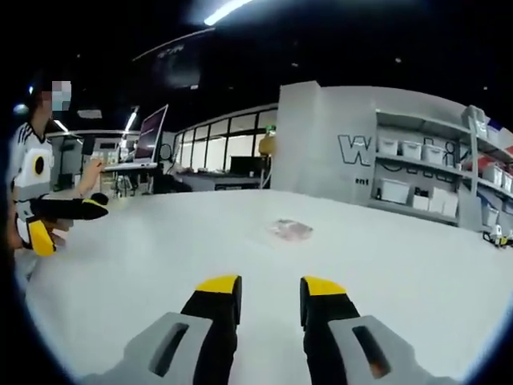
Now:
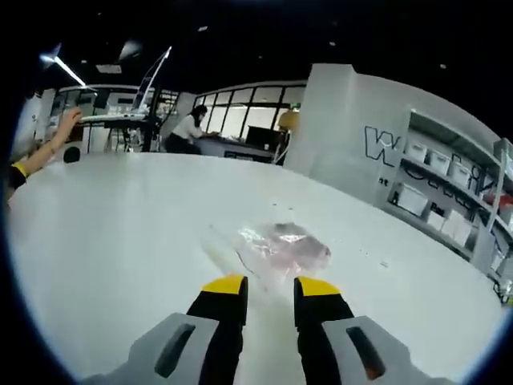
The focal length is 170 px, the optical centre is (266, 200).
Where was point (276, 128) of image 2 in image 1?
[256, 154]
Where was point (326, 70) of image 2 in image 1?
[294, 90]
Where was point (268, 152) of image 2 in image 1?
[254, 179]
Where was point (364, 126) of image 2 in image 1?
[337, 135]
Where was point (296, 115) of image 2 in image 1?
[274, 139]
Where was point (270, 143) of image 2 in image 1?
[254, 170]
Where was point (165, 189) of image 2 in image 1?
[200, 216]
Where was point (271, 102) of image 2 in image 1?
[247, 129]
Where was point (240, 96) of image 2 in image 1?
[218, 128]
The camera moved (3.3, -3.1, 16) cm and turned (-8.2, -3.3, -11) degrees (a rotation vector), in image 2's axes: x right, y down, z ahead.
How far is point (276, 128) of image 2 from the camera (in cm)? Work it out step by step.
Match in image 1: (256, 154)
Lens distortion: small
With the camera's turn undone = (256, 154) rotated by (8.2, 3.3, 11) degrees = (277, 127)
Shift in x = 277 - 276 = 1 px, too small to triangulate
Depth ≈ 362.9 cm
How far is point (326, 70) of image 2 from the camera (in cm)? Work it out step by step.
Match in image 1: (294, 90)
Lens distortion: too large to triangulate
Depth ≈ 204.8 cm
